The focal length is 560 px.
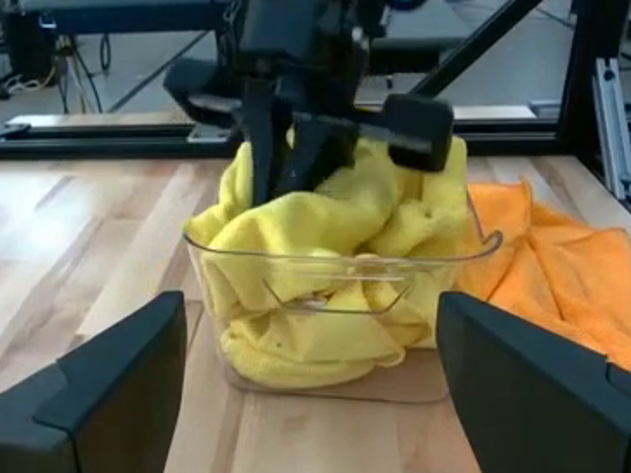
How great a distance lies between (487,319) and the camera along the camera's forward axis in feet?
0.308

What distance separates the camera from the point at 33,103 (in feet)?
12.038

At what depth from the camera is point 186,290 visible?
432 mm

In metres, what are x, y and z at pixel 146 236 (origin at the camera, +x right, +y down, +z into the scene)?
(-0.155, 0.000, 0.502)

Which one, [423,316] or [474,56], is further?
[474,56]

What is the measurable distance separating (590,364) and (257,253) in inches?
8.61

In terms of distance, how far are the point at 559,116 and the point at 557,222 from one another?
0.207 m

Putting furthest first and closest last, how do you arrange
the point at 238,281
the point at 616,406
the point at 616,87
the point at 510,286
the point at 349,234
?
the point at 616,87 → the point at 510,286 → the point at 349,234 → the point at 238,281 → the point at 616,406

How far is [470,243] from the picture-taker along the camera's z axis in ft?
1.166

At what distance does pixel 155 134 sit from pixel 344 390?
47.5cm

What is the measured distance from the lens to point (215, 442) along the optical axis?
309 mm

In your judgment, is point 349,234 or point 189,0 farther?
point 189,0

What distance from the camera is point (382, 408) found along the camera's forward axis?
0.332m

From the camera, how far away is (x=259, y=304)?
0.984 ft

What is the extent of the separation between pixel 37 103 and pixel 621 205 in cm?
391.8

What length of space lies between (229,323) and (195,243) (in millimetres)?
53

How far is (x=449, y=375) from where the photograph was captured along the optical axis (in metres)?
0.104

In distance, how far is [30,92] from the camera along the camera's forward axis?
390.7 cm

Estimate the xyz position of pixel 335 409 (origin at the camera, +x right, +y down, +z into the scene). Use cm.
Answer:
(1.0, 10.0, 33.0)

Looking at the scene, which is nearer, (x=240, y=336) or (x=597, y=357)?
(x=597, y=357)

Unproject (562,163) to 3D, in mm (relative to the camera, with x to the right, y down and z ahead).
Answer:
(266, -80, 634)

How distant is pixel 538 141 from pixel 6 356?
1.879 ft

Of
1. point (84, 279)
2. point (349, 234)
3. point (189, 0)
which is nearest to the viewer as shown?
point (349, 234)
